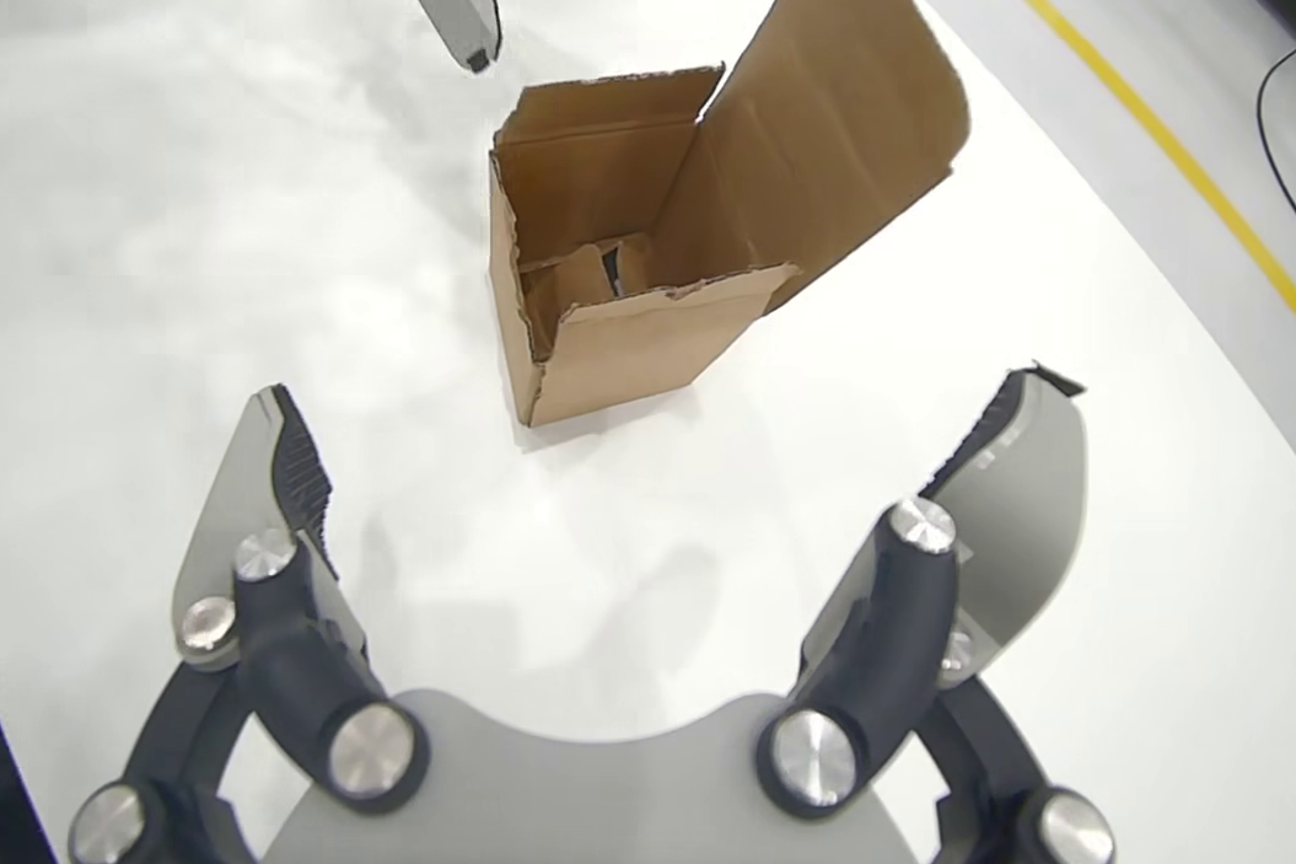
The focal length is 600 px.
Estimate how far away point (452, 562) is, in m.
0.235
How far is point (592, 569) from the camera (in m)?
0.242
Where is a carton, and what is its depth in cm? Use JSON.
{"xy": [651, 223], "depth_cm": 27.1}
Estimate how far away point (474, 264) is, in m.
0.276
